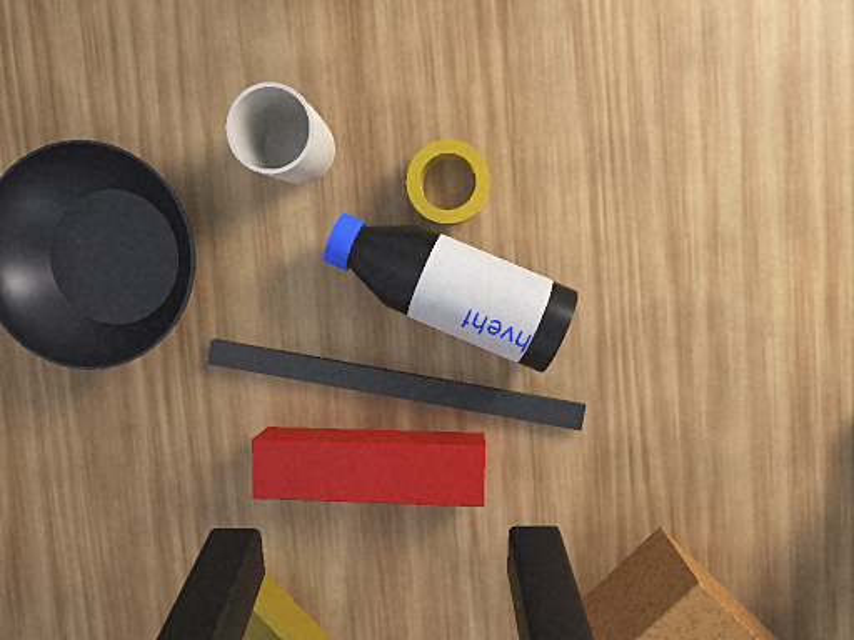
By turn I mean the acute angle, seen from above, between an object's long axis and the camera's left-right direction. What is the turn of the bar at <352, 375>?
9°
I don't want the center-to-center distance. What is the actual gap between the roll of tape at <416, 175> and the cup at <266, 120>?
4.7 centimeters
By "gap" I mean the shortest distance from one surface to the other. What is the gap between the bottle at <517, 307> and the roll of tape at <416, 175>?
0.6 centimeters
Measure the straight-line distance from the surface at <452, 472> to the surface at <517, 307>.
10.4 centimeters
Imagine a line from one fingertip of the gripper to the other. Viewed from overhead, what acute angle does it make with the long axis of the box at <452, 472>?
1°
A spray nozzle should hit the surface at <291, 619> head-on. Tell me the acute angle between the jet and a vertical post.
89°
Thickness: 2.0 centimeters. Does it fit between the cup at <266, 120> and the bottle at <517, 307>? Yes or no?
yes
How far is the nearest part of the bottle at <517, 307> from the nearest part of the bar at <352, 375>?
2.2 centimeters
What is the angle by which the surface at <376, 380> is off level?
0°
